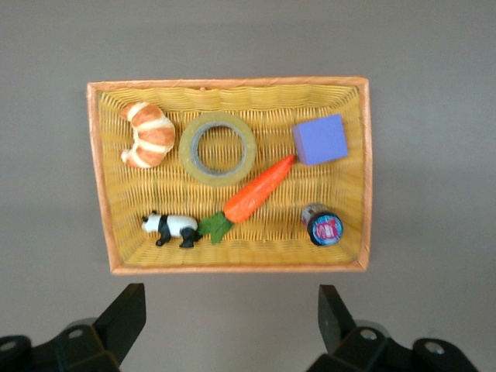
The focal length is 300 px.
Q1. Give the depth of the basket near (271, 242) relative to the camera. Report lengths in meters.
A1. Somewhere near 0.507 meters.

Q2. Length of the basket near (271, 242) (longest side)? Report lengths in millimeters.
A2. Probably 399 millimeters.

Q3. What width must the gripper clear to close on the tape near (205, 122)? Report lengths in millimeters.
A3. I'd estimate 112 millimeters.

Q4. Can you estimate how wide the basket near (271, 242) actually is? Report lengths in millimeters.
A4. Around 281 millimeters across.

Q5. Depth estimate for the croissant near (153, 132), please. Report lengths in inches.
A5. Roughly 17.1 inches from the viewpoint.

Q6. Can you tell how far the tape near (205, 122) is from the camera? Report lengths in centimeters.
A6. Maybe 43.3 centimeters.

